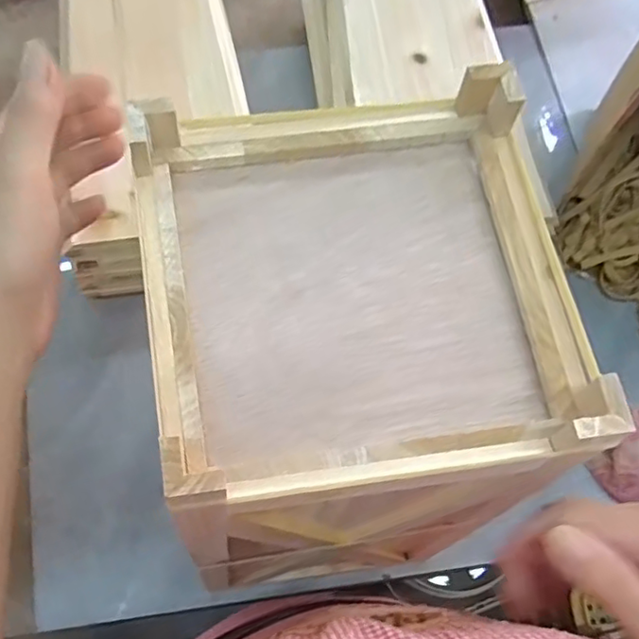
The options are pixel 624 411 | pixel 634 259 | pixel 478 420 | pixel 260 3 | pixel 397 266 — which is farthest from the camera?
pixel 260 3

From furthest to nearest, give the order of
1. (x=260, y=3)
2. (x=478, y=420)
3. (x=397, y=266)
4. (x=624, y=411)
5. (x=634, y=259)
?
(x=260, y=3) → (x=634, y=259) → (x=397, y=266) → (x=478, y=420) → (x=624, y=411)

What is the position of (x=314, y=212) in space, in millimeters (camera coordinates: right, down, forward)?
(-4, -54, 342)

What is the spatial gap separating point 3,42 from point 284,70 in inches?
16.44

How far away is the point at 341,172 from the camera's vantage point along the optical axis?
0.356 metres

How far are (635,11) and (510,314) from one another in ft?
2.877

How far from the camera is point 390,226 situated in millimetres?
344

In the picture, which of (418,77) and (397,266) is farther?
(418,77)

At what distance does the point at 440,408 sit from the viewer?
0.983 feet

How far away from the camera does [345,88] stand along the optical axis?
2.702 ft

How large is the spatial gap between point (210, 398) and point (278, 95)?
72.3 centimetres

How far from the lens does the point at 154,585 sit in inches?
25.06

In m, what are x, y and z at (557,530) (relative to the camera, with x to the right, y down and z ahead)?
(0.109, 0.099, 0.263)

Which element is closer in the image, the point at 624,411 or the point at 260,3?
the point at 624,411

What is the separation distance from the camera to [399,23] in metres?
0.873

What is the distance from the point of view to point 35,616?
1.914 ft

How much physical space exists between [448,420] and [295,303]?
0.100 m

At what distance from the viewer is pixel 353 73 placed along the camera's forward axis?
82.9 centimetres

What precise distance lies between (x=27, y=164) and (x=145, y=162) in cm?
7.2

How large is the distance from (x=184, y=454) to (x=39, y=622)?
489 mm

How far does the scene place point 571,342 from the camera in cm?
30.7

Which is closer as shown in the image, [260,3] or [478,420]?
[478,420]

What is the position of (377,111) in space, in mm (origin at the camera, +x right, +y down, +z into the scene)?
(31, -112, 370)
